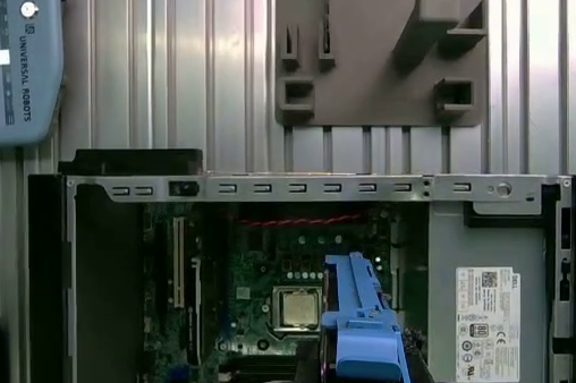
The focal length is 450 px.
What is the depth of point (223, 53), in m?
0.452
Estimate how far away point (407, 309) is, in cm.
40.8
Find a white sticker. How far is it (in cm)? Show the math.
Position in the image: (484, 309)
Edges: (488, 267), (488, 382)
Size in the image = 382 - 267 = 115 px
True size: about 7.7 cm
Distance = focal length * true size / size in the image = 450 * 7.7 / 115 = 30.1 cm
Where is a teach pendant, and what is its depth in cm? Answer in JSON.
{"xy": [8, 19], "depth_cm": 41.4}
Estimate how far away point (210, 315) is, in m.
0.388
